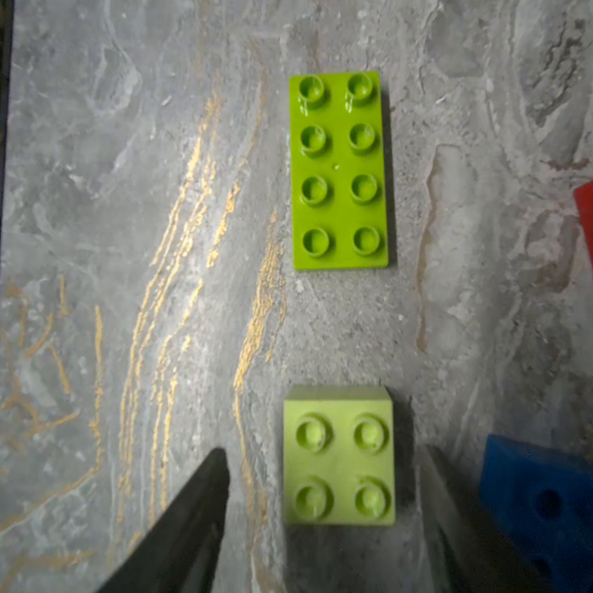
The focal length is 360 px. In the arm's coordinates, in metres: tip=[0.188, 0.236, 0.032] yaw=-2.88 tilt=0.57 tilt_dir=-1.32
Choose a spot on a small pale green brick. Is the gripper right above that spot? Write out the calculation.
Small pale green brick: at (339, 468)
Where the gripper would land: (329, 456)
Gap right in the picture ≈ 0.003 m
Gap up in the picture ≈ -0.003 m
Picture right, in the arm's axes = (cos(yaw), sin(yaw)) = (cos(-2.88), sin(-2.88)) = (-0.966, -0.259)
Picture up, in the arm's axes = (-sin(yaw), cos(yaw)) = (0.259, -0.966)
Move = gap right × picture right + gap up × picture up = 0.003 × (-0.966, -0.259) + (-0.003) × (0.259, -0.966) = (-0.004, 0.002) m
Target = tip + move = (0.188, 0.236) + (-0.004, 0.002) = (0.184, 0.238) m
Length of the move = √((-0.004)² + 0.002²) = 0.004 m
Lined up (within 0.02 m)? 0.004 < 0.02, so yes
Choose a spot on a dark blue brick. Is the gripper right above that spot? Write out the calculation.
Dark blue brick: at (558, 511)
Where the gripper would land: (329, 456)
Gap right in the picture ≈ 0.061 m
Gap up in the picture ≈ -0.010 m
Picture right, in the arm's axes = (cos(yaw), sin(yaw)) = (cos(-2.88), sin(-2.88)) = (-0.966, -0.259)
Picture up, in the arm's axes = (-sin(yaw), cos(yaw)) = (0.259, -0.966)
Move = gap right × picture right + gap up × picture up = 0.061 × (-0.966, -0.259) + (-0.010) × (0.259, -0.966) = (-0.062, -0.006) m
Target = tip + move = (0.188, 0.236) + (-0.062, -0.006) = (0.126, 0.230) m
Length of the move = √((-0.062)² + (-0.006)²) = 0.062 m
Lined up (within 0.02 m)? 0.062 ≥ 0.02, so no
